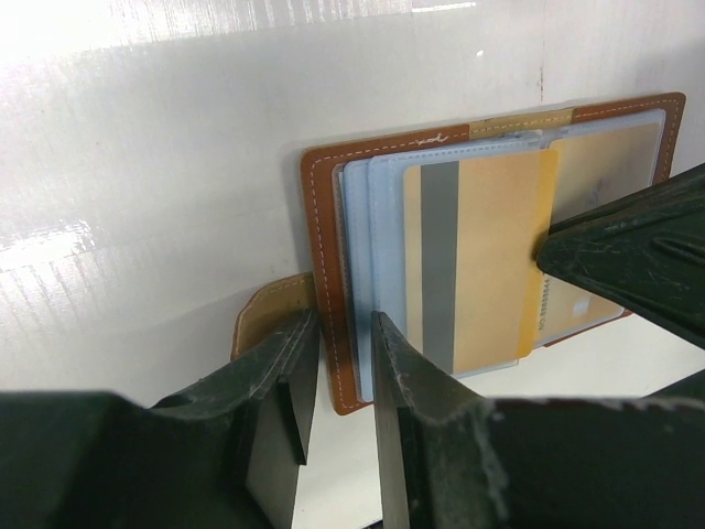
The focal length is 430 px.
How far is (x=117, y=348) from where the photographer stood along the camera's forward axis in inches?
5.25

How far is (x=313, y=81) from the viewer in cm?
12.3

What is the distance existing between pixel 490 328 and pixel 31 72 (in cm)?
16.5

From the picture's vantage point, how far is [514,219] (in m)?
0.153

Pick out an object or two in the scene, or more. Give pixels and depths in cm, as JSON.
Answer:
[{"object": "gold credit card", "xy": [486, 266], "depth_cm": 15.8}]

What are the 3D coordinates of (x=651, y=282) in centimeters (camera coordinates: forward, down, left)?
(13.6, 0.4, -9.5)

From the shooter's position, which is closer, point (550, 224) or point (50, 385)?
point (50, 385)

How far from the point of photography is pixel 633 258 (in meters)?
0.137

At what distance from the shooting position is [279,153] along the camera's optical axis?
0.127 meters

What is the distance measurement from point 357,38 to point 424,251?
0.227ft

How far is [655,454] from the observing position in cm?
3.0

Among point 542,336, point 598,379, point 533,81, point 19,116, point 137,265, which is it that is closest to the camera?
point 19,116

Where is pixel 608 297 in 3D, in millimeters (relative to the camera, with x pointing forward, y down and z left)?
(144, 9, -86)

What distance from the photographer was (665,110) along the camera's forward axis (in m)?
0.167

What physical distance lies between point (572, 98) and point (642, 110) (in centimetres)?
3.3

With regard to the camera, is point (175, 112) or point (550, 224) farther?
point (550, 224)

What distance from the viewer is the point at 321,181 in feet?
0.428

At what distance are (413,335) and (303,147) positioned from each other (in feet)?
0.257
